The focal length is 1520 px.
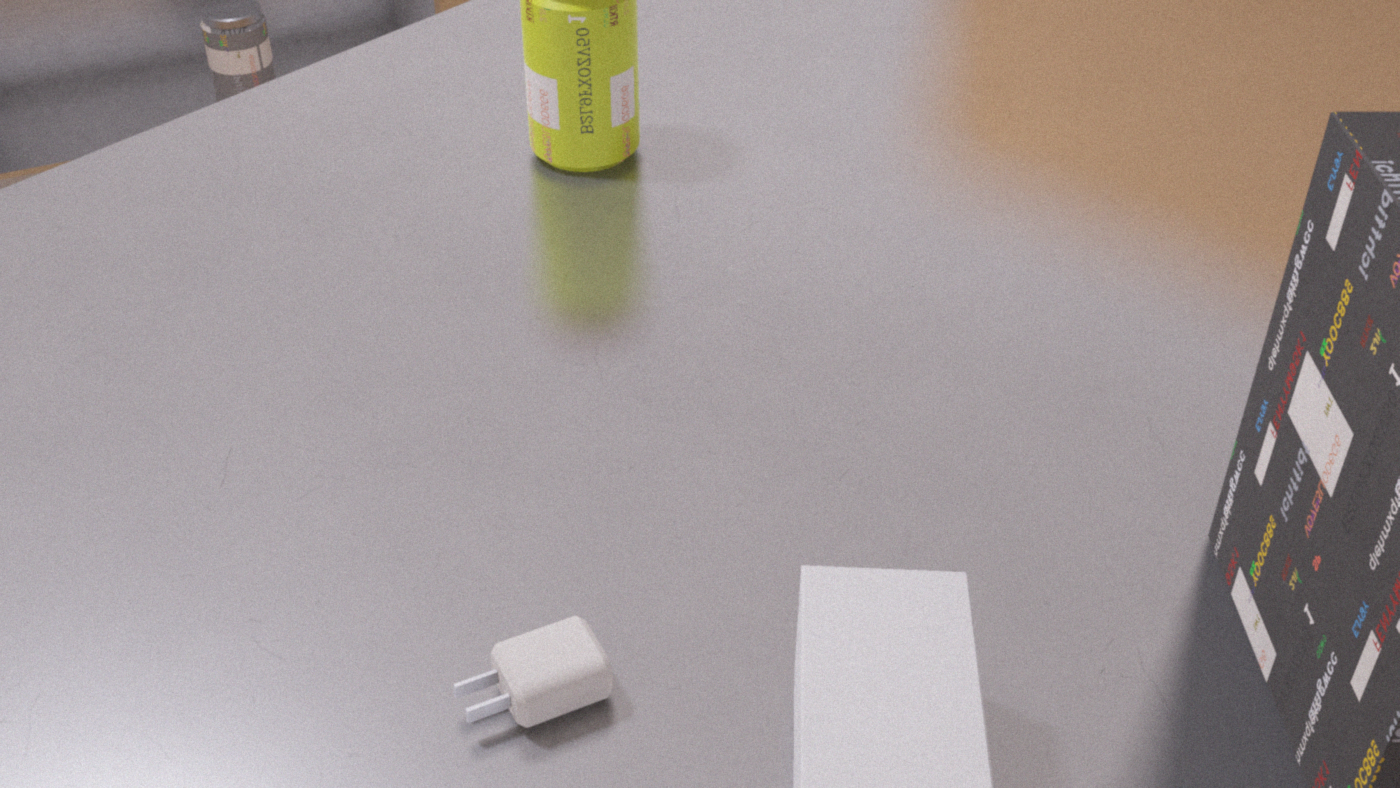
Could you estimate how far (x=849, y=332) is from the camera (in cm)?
74.8

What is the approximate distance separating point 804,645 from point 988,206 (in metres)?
0.406

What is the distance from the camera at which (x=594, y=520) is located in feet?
2.098

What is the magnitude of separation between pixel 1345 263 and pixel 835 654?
212 millimetres

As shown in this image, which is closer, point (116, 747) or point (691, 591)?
point (116, 747)

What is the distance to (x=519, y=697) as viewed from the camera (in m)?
0.540

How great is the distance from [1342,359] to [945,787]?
0.196 metres

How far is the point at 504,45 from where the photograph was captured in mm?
1001

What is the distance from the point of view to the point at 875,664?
0.499 m

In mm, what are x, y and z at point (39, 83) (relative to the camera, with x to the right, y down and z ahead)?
(-972, -457, 2236)

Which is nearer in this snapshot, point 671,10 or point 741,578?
point 741,578

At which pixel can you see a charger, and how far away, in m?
[543,674], 0.544 m

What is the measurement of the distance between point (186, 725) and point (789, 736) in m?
0.219

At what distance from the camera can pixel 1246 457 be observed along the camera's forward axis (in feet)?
1.935

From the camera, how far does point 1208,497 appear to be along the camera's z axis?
2.143ft

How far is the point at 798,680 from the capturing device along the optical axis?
521 mm

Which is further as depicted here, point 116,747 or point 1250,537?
point 1250,537

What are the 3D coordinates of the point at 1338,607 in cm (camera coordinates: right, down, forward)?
(21.3, 7.1, 50.8)
